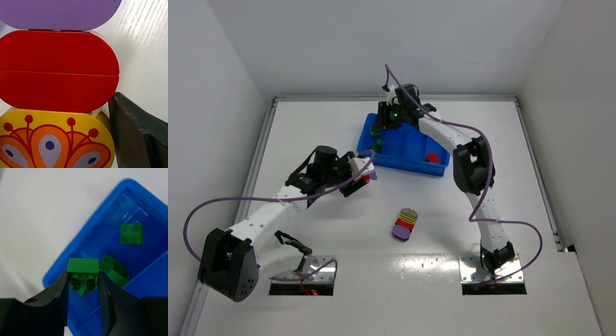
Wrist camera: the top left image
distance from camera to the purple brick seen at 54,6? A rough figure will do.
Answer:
approx. 11 cm
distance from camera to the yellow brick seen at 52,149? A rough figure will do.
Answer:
approx. 13 cm
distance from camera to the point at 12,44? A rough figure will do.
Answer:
approx. 12 cm
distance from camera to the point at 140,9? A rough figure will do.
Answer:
approx. 25 cm
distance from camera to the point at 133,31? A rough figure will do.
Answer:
approx. 25 cm
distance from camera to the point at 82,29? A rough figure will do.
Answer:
approx. 12 cm
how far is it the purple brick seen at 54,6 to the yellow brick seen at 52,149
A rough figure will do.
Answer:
approx. 7 cm
